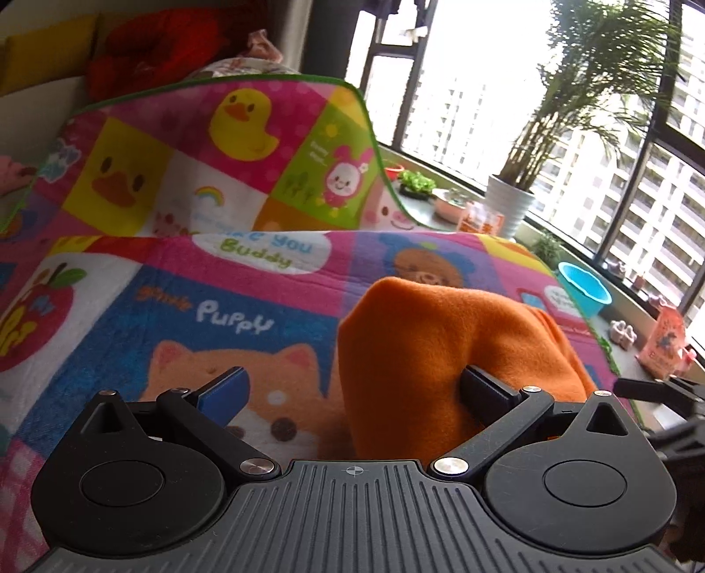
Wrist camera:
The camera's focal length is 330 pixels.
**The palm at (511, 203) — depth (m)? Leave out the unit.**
1.606

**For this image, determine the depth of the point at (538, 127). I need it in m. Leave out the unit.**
1.445

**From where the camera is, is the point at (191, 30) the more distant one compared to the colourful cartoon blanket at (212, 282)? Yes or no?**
yes

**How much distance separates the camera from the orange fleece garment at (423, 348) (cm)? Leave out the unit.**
12.6

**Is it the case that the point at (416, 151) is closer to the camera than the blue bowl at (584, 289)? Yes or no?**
no

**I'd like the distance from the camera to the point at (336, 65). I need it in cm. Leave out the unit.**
96.4

